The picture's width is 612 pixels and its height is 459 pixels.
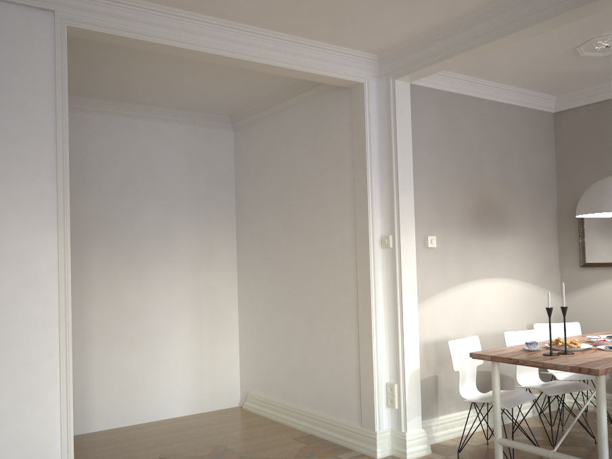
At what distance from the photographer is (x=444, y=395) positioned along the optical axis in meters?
4.52

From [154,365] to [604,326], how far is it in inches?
154

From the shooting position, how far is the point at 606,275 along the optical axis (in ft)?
16.8

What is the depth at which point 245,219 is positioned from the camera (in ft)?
18.7

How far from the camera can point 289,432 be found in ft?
15.7

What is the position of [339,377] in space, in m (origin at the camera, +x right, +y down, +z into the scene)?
(0.25, 1.11, 4.47)

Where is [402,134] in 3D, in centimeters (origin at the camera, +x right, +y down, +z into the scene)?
(68, -66, 423)

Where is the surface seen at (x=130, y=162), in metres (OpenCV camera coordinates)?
(-1.54, -0.59, 5.28)

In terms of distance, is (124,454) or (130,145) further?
(130,145)

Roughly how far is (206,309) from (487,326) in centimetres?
252

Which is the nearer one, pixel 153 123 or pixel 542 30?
pixel 542 30

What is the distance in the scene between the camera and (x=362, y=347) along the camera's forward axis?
4247 millimetres

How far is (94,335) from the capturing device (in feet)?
16.4

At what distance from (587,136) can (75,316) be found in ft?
15.2

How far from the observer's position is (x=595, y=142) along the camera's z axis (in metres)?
5.22

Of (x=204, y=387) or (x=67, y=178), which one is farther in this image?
(x=204, y=387)

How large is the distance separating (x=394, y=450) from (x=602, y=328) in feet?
7.53

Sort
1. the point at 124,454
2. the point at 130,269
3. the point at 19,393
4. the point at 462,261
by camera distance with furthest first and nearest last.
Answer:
1. the point at 130,269
2. the point at 462,261
3. the point at 124,454
4. the point at 19,393

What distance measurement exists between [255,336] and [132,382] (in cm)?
114

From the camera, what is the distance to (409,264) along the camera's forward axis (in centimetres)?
419

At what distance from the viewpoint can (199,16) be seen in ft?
11.3

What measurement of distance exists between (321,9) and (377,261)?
1.71 m

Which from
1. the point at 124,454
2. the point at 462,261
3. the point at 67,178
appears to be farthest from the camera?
the point at 462,261
